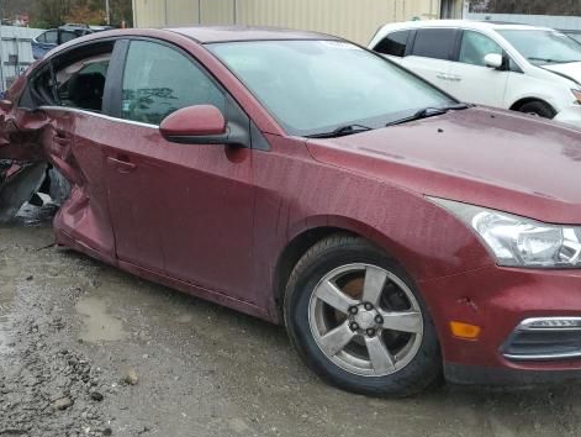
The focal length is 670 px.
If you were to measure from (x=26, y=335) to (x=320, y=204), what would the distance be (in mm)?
1834

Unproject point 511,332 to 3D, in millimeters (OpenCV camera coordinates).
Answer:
(803, 415, 2397)

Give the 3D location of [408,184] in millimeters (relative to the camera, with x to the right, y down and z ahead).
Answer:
(461, -132, 2576)

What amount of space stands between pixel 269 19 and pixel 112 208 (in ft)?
49.6

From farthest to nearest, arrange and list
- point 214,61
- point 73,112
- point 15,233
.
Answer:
point 15,233 > point 73,112 > point 214,61

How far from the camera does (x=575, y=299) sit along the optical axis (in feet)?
7.66

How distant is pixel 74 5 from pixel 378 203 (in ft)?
135

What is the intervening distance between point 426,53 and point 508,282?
7022mm

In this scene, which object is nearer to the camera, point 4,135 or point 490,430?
point 490,430

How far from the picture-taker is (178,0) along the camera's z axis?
1979 cm

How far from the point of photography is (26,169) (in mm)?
5154

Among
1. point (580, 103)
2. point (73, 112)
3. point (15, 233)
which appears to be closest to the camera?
point (73, 112)

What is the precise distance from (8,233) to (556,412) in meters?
4.22

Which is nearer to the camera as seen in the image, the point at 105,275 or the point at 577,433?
the point at 577,433

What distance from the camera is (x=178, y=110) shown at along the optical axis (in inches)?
129

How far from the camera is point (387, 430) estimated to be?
2.67 meters

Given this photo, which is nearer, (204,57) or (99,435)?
(99,435)

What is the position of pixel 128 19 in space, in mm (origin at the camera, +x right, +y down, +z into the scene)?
(-8850, -10946, 37050)

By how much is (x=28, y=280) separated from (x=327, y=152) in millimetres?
2448

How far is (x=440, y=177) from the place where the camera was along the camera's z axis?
2.55 m

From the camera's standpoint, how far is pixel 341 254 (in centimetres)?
276

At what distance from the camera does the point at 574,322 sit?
2349 mm

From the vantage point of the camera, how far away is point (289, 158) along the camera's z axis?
115 inches
